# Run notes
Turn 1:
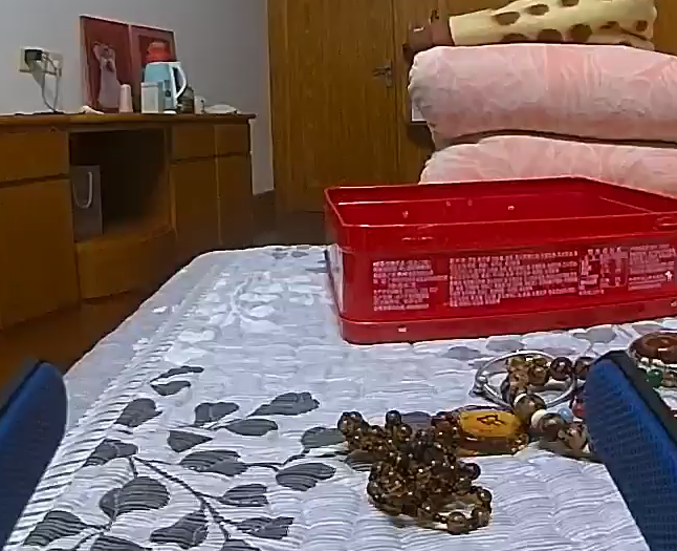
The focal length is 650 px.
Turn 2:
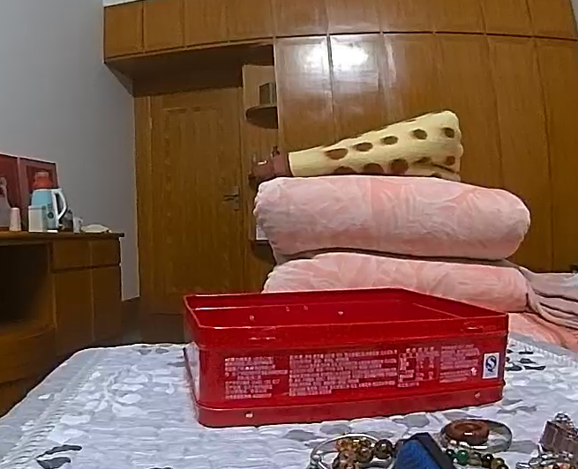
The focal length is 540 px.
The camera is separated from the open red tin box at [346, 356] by 36.7 cm.
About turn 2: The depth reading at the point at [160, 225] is 431.7 cm.
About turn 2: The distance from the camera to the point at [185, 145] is 430.0 cm.
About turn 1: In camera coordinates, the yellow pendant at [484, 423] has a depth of 25.0 cm.
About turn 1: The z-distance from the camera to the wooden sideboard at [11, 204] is 167.3 cm.
